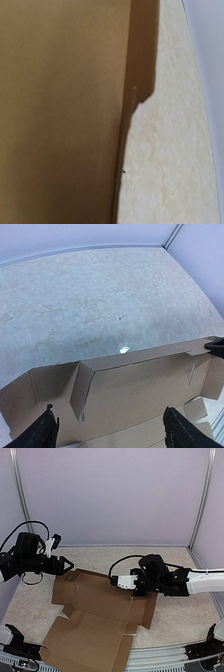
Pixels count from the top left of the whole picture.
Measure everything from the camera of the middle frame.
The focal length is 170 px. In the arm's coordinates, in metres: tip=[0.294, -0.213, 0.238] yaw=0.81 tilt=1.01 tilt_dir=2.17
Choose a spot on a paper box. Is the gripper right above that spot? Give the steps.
Paper box: pixel (135, 387)
Where the gripper would land: (75, 419)
Offset right in the picture ≈ 0.093 m
Offset up in the picture ≈ 0.053 m
Picture right, in the arm's axes = (cos(yaw), sin(yaw)) = (cos(0.81), sin(0.81)) = (0.689, 0.724)
Picture up, in the arm's axes = (-sin(yaw), cos(yaw)) = (-0.724, 0.689)
Move = offset right * picture right + offset up * picture up = 0.093 * (0.689, 0.724) + 0.053 * (-0.724, 0.689) = (0.026, 0.104) m
Target = tip + move = (0.294, -0.213) + (0.026, 0.104) = (0.320, -0.109) m
Distance to move = sqrt(0.026^2 + 0.104^2) = 0.107 m
Lined up (within 0.02 m)? 0.107 >= 0.02, so no
